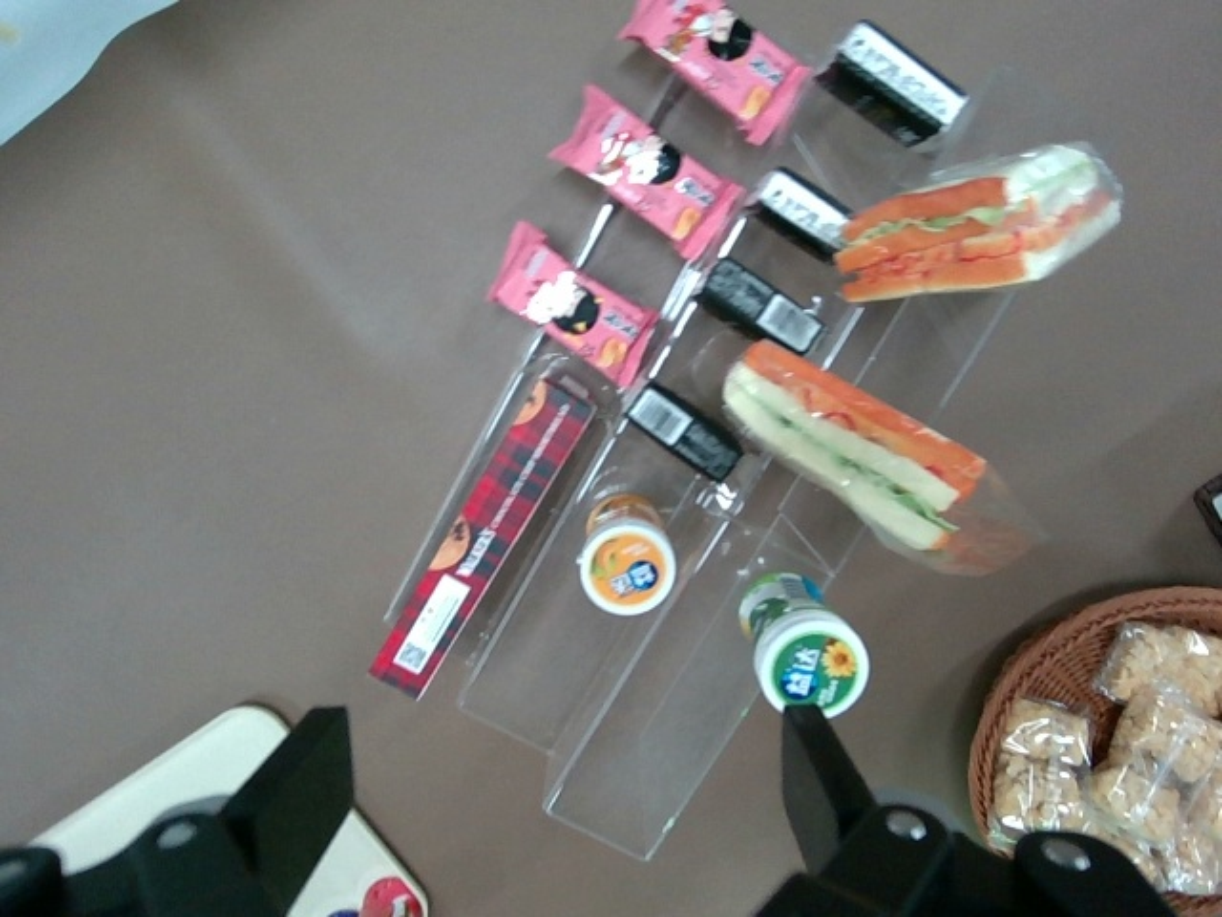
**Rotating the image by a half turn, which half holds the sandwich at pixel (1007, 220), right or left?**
left

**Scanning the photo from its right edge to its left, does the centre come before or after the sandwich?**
after

